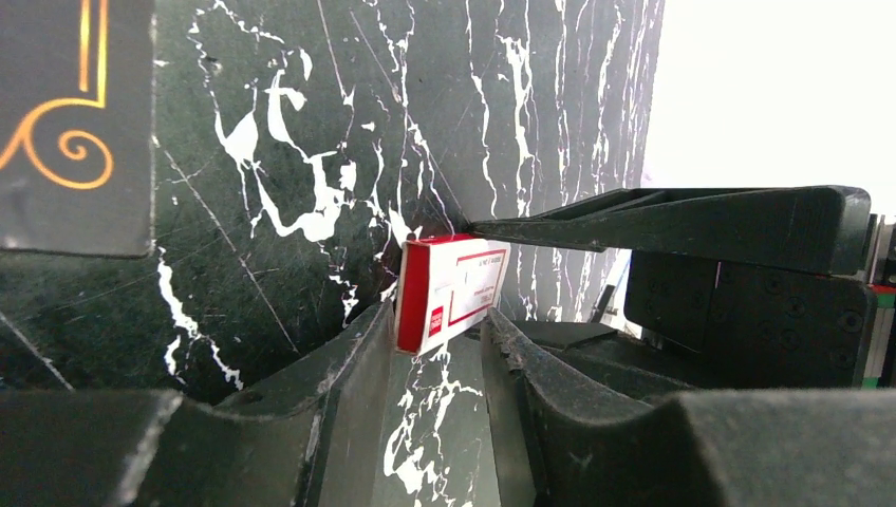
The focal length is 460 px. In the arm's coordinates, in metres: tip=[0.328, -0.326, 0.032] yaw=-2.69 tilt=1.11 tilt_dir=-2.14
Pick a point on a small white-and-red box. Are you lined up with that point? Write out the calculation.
Small white-and-red box: at (452, 264)
Spot straight below the gripper: (415, 307)
Gap right in the image ≈ 0.020 m
Gap up in the image ≈ 0.008 m
Image right, in the arm's axes = (cos(yaw), sin(yaw)) = (cos(-2.69), sin(-2.69)) = (-0.900, -0.436)
Image up, in the arm's axes = (-sin(yaw), cos(yaw)) = (0.436, -0.900)
Move = gap right * image right + gap up * image up = 0.020 * (-0.900, -0.436) + 0.008 * (0.436, -0.900) = (-0.015, -0.016) m
New position = tip + move = (0.328, -0.326) + (-0.015, -0.016) = (0.313, -0.342) m
Length of the move = sqrt((-0.015)^2 + (-0.016)^2) = 0.022 m
Lined up (within 0.02 m)? 0.022 >= 0.02, so no
